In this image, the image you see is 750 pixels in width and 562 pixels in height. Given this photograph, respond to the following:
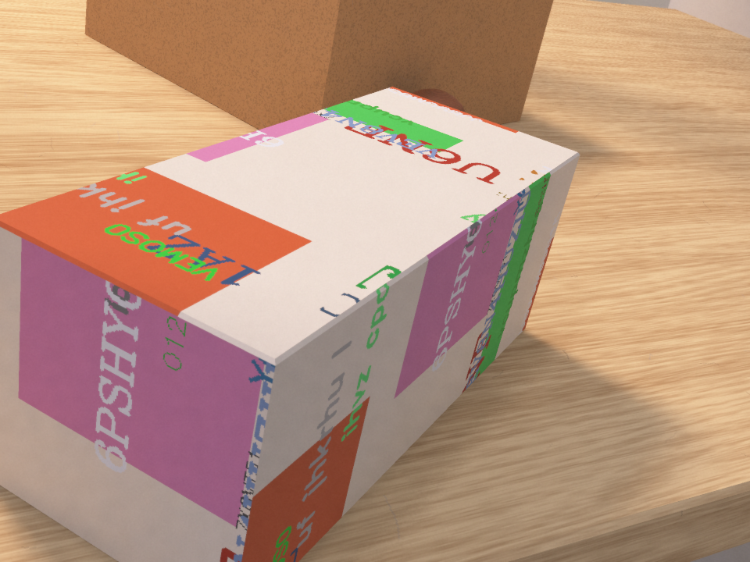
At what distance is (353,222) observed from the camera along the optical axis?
0.23 m

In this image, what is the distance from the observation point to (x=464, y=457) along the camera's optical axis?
0.27 meters

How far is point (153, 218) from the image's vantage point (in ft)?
0.68

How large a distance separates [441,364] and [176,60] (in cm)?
31.4

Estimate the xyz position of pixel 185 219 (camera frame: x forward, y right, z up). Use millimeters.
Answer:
(210, -43, 14)

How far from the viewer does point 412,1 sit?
45.8 centimetres

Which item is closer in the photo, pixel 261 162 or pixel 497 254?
pixel 261 162

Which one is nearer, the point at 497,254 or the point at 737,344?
the point at 497,254

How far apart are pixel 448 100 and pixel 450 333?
22.5 cm

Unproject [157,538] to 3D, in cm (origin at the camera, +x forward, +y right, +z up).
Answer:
(20.1, -4.7, -5.6)

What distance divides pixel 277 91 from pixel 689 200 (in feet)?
0.77

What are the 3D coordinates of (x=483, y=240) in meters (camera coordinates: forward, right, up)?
(0.252, 0.029, 0.011)

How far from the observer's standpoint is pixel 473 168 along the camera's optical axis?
0.28m

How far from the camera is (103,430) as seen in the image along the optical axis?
0.649 feet

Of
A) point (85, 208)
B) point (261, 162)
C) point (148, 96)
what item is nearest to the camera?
point (85, 208)

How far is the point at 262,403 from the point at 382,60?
0.32m

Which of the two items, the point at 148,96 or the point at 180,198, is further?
the point at 148,96

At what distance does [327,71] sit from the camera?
0.44 m

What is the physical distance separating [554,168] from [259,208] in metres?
0.11

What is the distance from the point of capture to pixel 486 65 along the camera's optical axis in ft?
1.74

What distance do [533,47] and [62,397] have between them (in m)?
0.43

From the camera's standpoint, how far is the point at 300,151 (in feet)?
0.86

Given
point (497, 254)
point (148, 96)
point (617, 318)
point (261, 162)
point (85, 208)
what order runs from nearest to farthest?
1. point (85, 208)
2. point (261, 162)
3. point (497, 254)
4. point (617, 318)
5. point (148, 96)
